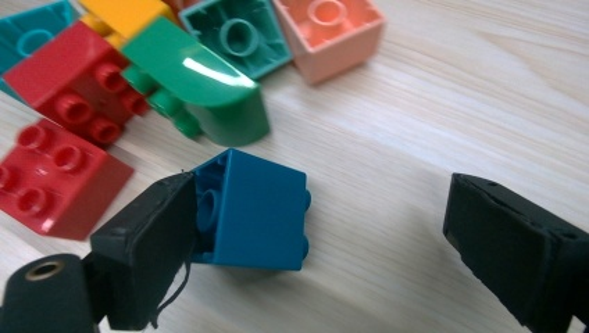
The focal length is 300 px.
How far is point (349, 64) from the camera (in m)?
0.123
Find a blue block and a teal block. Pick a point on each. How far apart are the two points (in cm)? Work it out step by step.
Blue block: pixel (252, 193), depth ~ 7.9 cm
Teal block: pixel (234, 25), depth ~ 11.5 cm
Offset in the image plane ~ 6.2 cm
Depth offset = 11.5 - 7.9 = 3.6 cm
Distance = sqrt(offset in the image plane**2 + depth offset**2) = sqrt(6.2**2 + 3.6**2) = 7.2 cm
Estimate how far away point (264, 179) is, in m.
0.082
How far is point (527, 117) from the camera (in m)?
0.120
